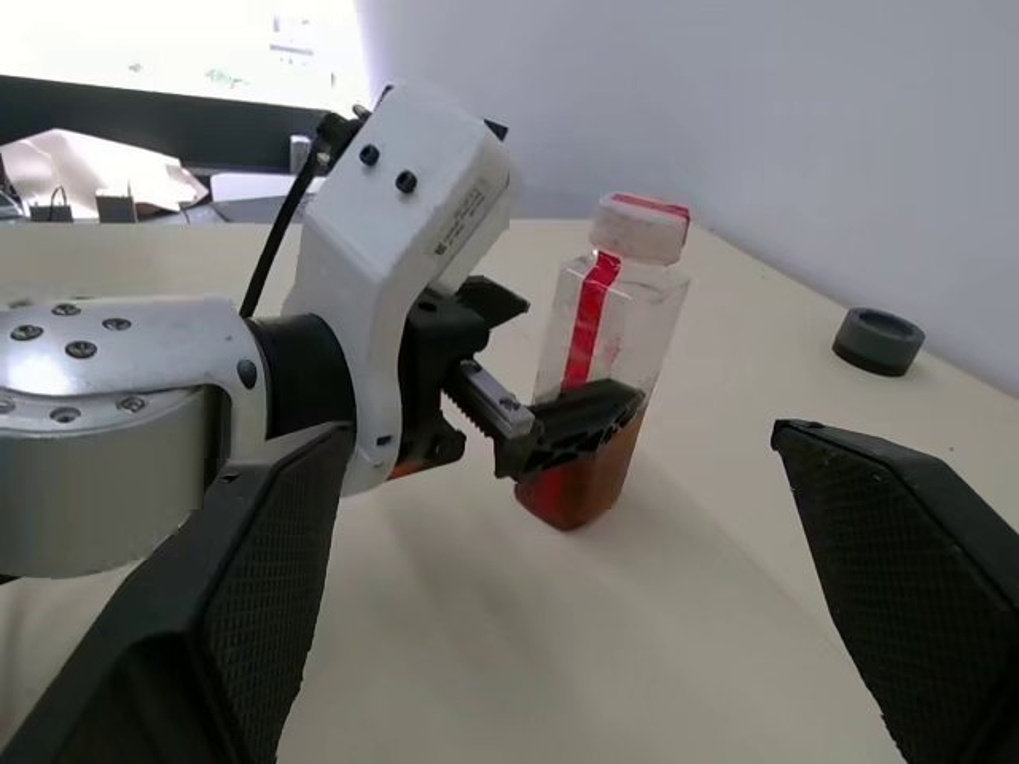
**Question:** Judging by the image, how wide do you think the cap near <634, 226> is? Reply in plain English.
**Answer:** The cap near <634, 226> measures 0.025 meters across.

